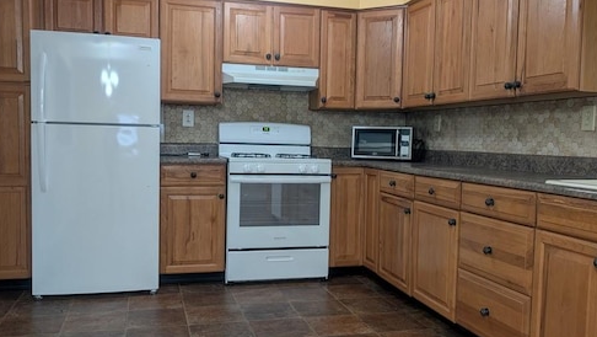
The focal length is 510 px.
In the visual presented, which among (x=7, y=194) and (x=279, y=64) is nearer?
(x=7, y=194)

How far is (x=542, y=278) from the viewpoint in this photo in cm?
205

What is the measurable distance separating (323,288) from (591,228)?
206 cm

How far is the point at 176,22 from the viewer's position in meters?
3.73

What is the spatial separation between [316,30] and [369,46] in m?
0.43

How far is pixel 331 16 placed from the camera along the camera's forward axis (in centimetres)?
400

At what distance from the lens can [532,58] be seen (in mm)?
2553

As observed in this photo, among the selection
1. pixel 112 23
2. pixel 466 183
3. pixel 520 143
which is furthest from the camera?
pixel 112 23

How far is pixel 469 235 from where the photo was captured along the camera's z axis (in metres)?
2.53

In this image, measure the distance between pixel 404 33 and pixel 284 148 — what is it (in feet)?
4.25

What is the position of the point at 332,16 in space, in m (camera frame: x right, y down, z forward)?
(0.27, -1.19, 4.00)

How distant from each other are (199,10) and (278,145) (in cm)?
119

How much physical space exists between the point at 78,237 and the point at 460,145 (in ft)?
8.75

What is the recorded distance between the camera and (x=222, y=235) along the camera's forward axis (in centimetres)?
359

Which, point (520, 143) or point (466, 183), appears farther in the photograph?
point (520, 143)

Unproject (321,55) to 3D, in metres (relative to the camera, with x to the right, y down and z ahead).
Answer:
(0.18, -0.88, 3.99)

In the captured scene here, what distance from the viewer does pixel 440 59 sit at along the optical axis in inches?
133

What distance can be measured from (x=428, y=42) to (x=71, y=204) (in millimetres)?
2591

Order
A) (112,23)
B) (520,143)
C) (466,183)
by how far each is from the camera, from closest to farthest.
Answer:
(466,183) → (520,143) → (112,23)

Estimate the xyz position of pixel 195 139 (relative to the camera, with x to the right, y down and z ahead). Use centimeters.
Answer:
(-81, -23, 405)

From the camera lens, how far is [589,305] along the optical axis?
5.96ft

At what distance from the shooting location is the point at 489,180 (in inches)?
93.0

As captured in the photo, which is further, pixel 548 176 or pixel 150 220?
pixel 150 220
